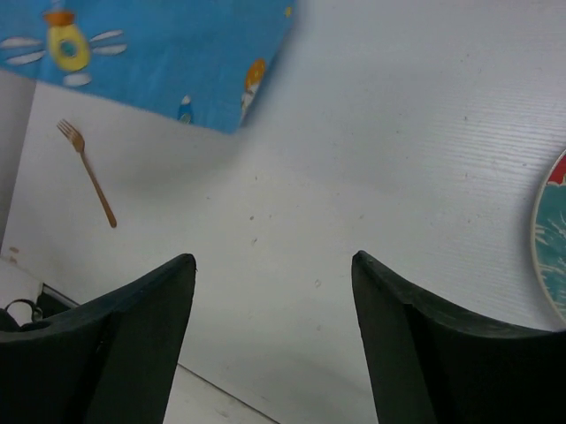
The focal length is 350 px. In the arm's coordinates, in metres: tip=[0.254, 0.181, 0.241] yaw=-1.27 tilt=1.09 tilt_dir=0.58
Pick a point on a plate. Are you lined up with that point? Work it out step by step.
Plate: pixel (549, 216)
Where the gripper would land if it went straight down: (383, 263)
Offset right in the image ≈ 0.132 m
Offset up in the image ≈ 0.033 m
Image right, in the arm's axes = (cos(yaw), sin(yaw)) = (cos(-1.27), sin(-1.27)) = (0.296, -0.955)
Image up, in the arm's axes = (-sin(yaw), cos(yaw)) = (0.955, 0.296)
Move = offset right × image right + offset up × image up = 0.132 × (0.296, -0.955) + 0.033 × (0.955, 0.296) = (0.071, -0.116) m
Target = tip + move = (0.254, 0.181) + (0.071, -0.116) = (0.325, 0.065) m
Length of the move = √(0.071² + (-0.116)²) = 0.136 m
Lined up (within 0.02 m)? 0.136 ≥ 0.02, so no
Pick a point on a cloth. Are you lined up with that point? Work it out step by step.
Cloth: pixel (187, 61)
Where the gripper would land if it went straight down: (383, 263)
Offset right in the image ≈ -0.132 m
Offset up in the image ≈ 0.178 m
Image right, in the arm's axes = (cos(yaw), sin(yaw)) = (cos(-1.27), sin(-1.27)) = (0.296, -0.955)
Image up, in the arm's axes = (-sin(yaw), cos(yaw)) = (0.955, 0.296)
Move = offset right × image right + offset up × image up = -0.132 × (0.296, -0.955) + 0.178 × (0.955, 0.296) = (0.131, 0.179) m
Target = tip + move = (0.254, 0.181) + (0.131, 0.179) = (0.385, 0.360) m
Length of the move = √(0.131² + 0.179²) = 0.222 m
Lined up (within 0.02 m)? 0.222 ≥ 0.02, so no
